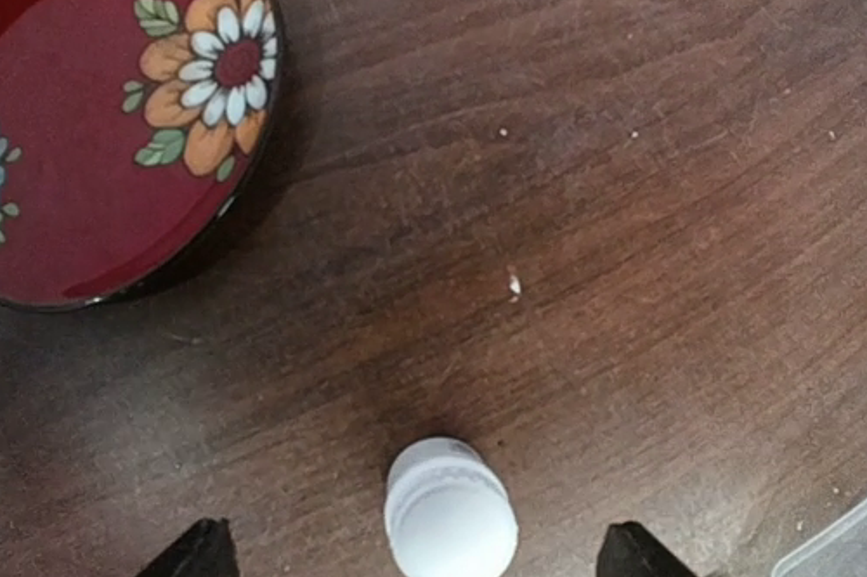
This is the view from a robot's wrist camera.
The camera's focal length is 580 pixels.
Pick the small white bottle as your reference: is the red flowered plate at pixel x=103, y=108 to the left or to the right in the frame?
Left.

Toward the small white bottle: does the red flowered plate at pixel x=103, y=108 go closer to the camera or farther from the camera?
Closer.

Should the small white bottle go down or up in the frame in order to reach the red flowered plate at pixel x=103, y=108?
Up.

